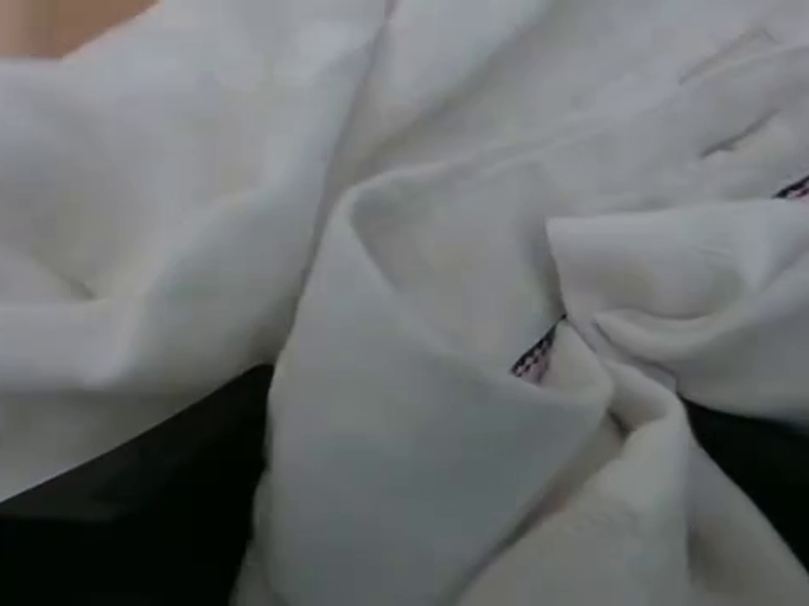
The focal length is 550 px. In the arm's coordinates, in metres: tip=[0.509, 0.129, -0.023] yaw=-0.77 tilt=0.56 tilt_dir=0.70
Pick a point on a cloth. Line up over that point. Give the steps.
Cloth: pixel (425, 388)
Where the gripper would land: (463, 399)
Error right in the picture: about -0.011 m
Error up in the picture: about 0.001 m
Picture right, in the arm's axes = (cos(yaw), sin(yaw)) = (cos(-0.77), sin(-0.77)) = (0.718, -0.696)
Picture up, in the arm's axes = (-sin(yaw), cos(yaw)) = (0.696, 0.718)
Move = error right * picture right + error up * picture up = -0.011 * (0.718, -0.696) + 0.001 * (0.696, 0.718) = (-0.007, 0.008) m
New position = tip + move = (0.509, 0.129) + (-0.007, 0.008) = (0.502, 0.137) m
Distance to move = sqrt((-0.007)^2 + 0.008^2) = 0.011 m
Lined up before the move (within 0.02 m)? 0.011 < 0.02, so yes
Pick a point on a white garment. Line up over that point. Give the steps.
White garment: pixel (543, 361)
Where the gripper would land: (463, 399)
Error right in the picture: about 0.010 m
Error up in the picture: about 0.006 m
Picture right, in the arm's axes = (cos(yaw), sin(yaw)) = (cos(-0.77), sin(-0.77)) = (0.718, -0.696)
Picture up, in the arm's axes = (-sin(yaw), cos(yaw)) = (0.696, 0.718)
Move = error right * picture right + error up * picture up = 0.010 * (0.718, -0.696) + 0.006 * (0.696, 0.718) = (0.011, -0.003) m
New position = tip + move = (0.509, 0.129) + (0.011, -0.003) = (0.520, 0.126) m
Distance to move = sqrt(0.011^2 + (-0.003)^2) = 0.011 m
Lined up before the move (within 0.02 m)? 0.011 < 0.02, so yes
